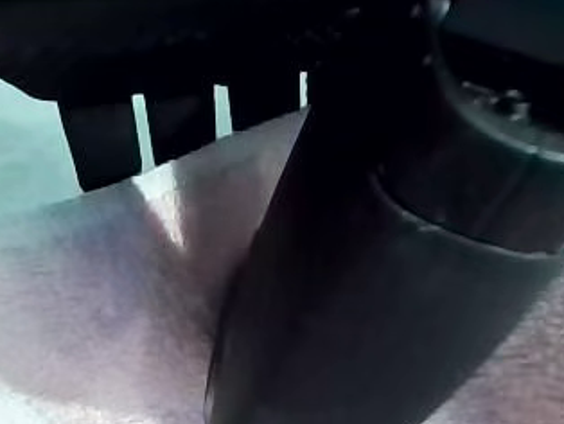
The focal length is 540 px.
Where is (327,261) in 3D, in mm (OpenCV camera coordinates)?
(5, 6, 63)

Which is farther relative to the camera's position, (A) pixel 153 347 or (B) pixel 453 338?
(A) pixel 153 347

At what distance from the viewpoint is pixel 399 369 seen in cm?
6.7

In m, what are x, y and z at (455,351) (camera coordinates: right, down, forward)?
(0.020, 0.017, 0.065)

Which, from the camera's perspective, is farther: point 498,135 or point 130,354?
point 130,354

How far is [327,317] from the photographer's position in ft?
0.213

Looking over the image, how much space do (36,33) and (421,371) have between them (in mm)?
60

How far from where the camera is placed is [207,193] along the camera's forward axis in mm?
98

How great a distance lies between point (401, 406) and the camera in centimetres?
7.2

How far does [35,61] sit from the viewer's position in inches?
2.73

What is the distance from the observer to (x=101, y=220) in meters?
0.106

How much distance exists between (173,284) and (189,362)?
16 mm

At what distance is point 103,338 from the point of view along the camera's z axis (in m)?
0.106

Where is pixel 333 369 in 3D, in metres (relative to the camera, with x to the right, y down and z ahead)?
(0.006, 0.020, 0.068)

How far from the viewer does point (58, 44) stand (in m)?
0.065

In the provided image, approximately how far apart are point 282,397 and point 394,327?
0.068ft

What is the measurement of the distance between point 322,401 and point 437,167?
0.119 ft

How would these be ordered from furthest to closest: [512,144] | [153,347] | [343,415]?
[153,347]
[343,415]
[512,144]

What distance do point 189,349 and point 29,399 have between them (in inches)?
1.71

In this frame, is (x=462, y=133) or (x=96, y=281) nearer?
(x=462, y=133)

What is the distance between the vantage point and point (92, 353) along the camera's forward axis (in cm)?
10.7

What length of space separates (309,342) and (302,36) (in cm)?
3.7

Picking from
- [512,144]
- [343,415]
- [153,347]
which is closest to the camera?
[512,144]
